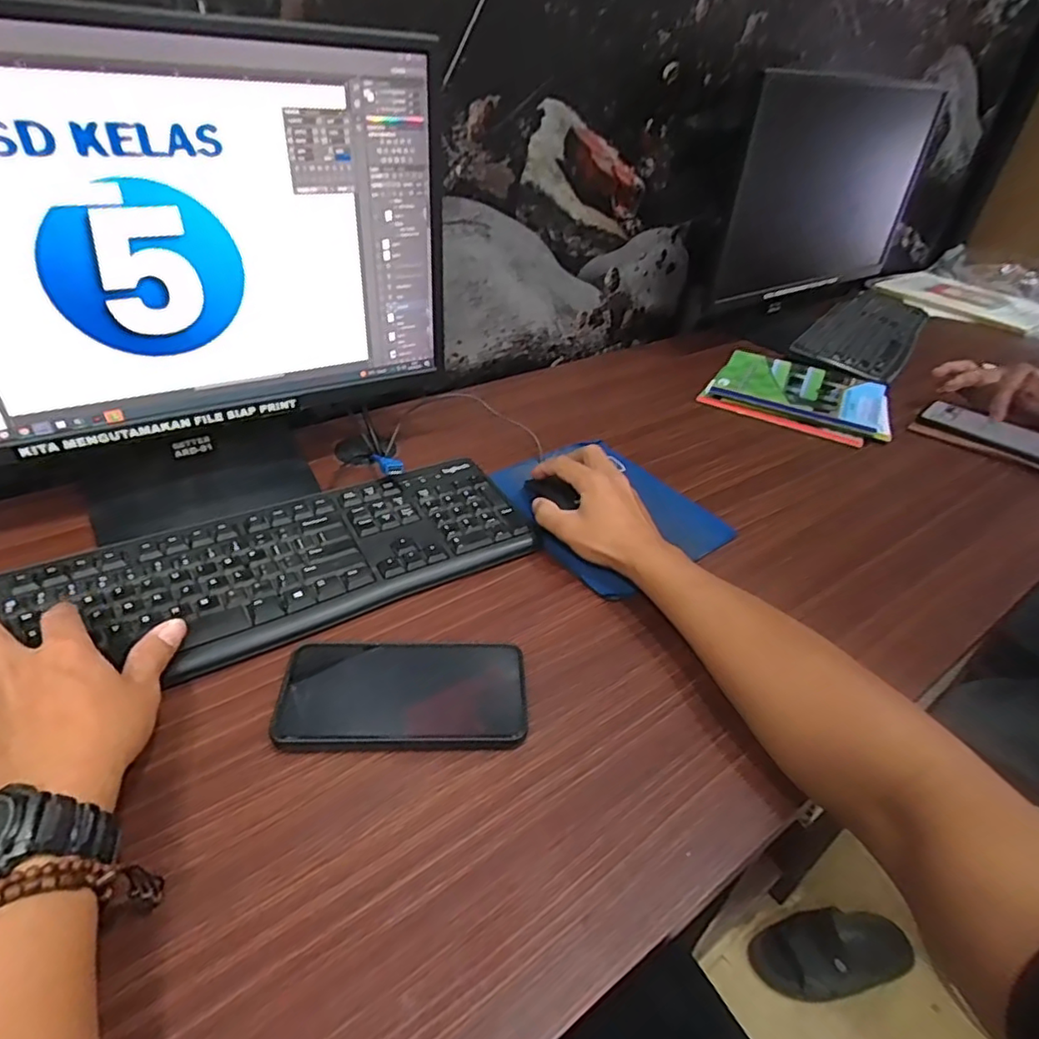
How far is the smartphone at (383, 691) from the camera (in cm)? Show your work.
Opposite edges: (279, 695), (526, 695)
Physical span across the view ≈ 16.7 cm
Span in pixels = 526 - 279 = 247 px
Focal length ≈ 610 px
Depth = focal length * physical span / span in pixels = 610 * 16.7 / 247 = 41.2 cm
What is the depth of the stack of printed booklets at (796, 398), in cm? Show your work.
Opposite edges: (706, 385), (892, 434)
Physical span across the view ≈ 26.5 cm
Span in pixels = sqrt((892 - 706)^2 + (434 - 385)^2) = 192 px
Depth = focal length * physical span / span in pixels = 610 * 26.5 / 192 = 84.2 cm
